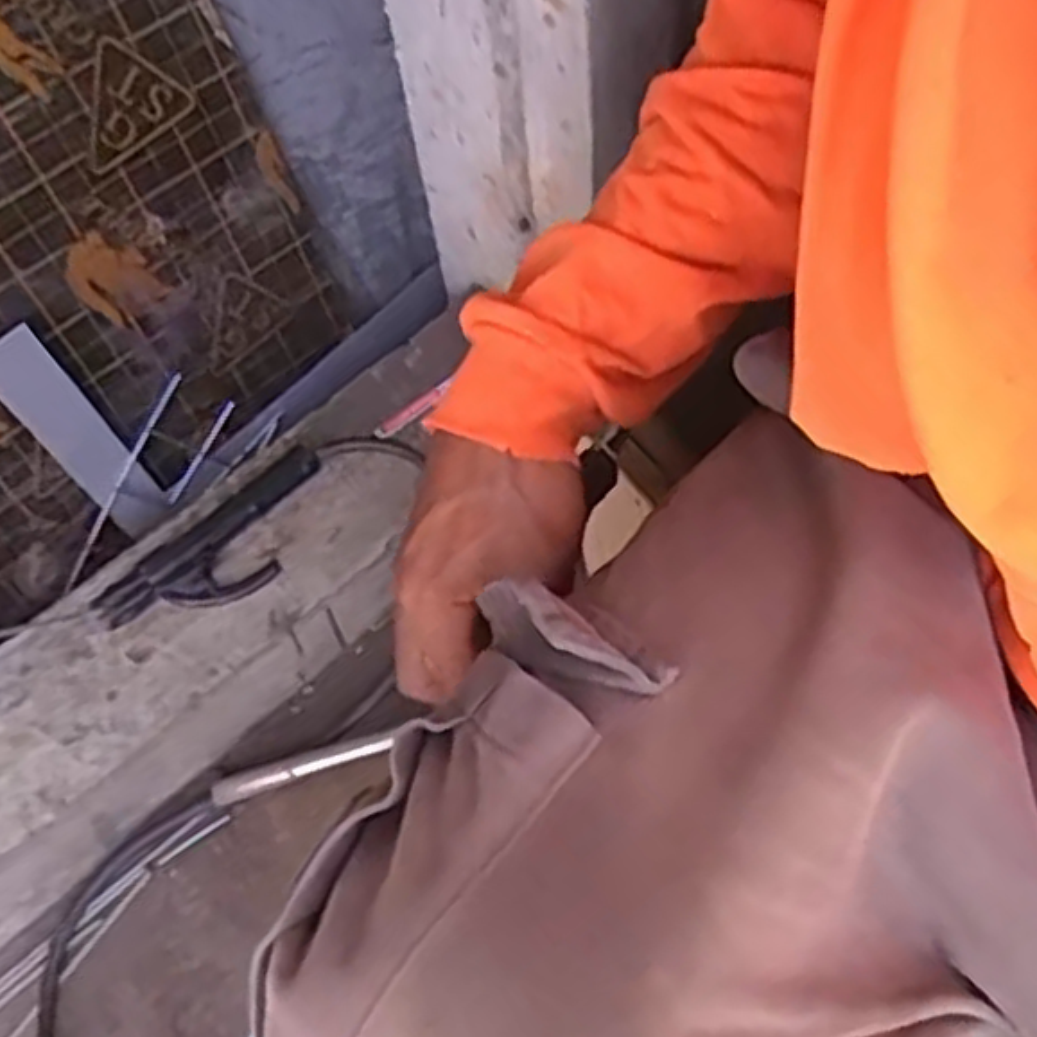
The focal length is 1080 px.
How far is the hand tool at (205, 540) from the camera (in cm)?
82.8
